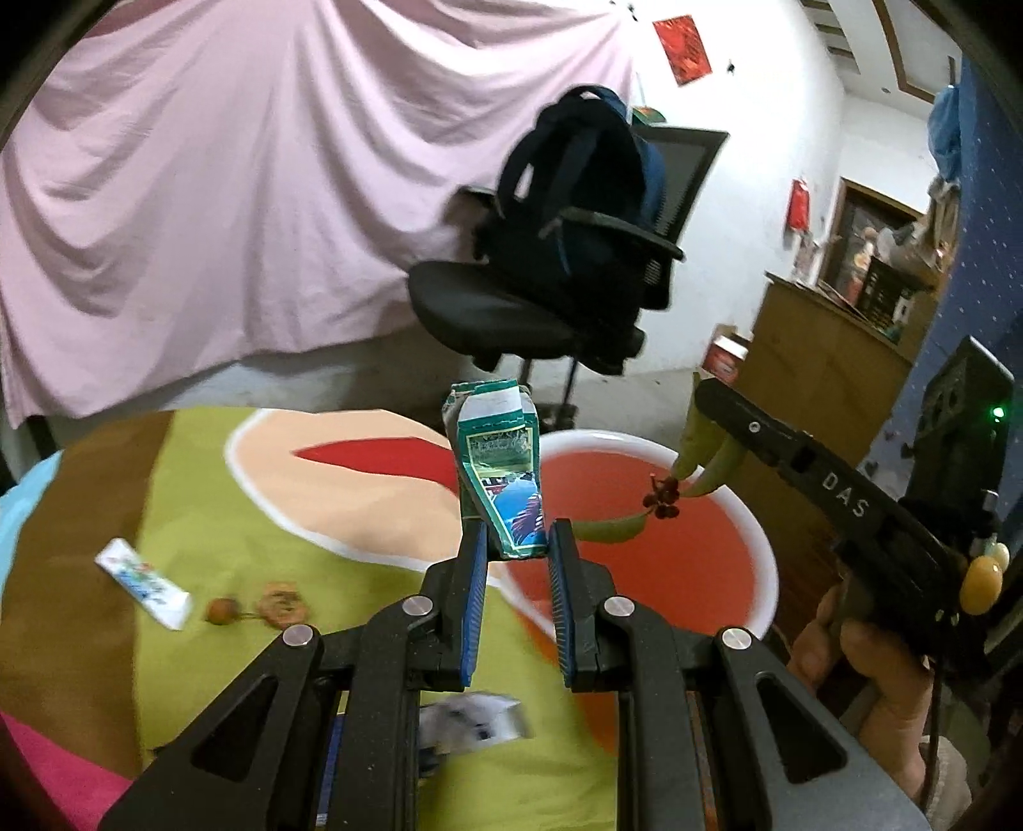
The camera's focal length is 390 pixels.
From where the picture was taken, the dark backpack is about 21.6 inches away.
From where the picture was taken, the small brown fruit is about 5.3 inches away.
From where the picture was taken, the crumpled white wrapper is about 4.1 inches away.
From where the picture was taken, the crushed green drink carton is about 5.1 inches away.
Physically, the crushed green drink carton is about 2.4 inches in length.
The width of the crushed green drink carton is 1.0 inches.
